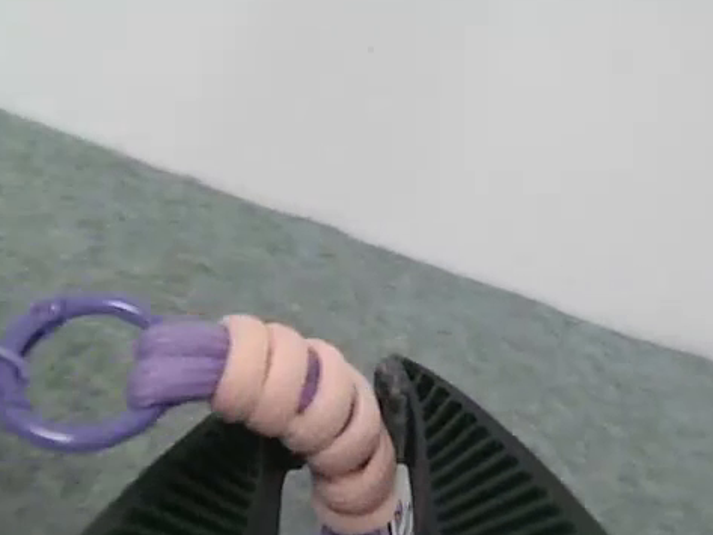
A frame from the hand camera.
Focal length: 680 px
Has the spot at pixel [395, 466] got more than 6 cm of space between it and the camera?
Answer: Yes
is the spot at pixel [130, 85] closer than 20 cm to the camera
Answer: No
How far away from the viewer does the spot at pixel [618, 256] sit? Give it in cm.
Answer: Its depth is about 56 cm.
